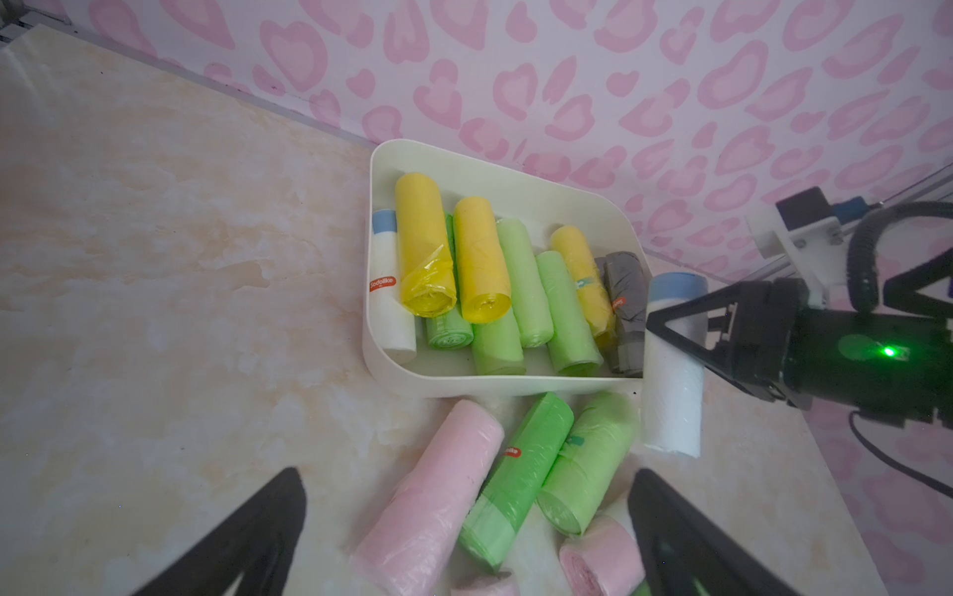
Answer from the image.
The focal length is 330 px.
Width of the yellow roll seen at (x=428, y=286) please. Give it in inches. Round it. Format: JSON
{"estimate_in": 2}

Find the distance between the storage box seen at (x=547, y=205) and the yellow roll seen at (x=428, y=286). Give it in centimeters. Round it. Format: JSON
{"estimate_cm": 26}

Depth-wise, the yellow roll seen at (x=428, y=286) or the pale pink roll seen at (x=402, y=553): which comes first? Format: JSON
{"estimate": "pale pink roll"}

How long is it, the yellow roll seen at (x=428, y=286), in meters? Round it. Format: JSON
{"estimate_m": 0.14}

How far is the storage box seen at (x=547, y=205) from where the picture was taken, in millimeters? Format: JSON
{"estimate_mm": 465}

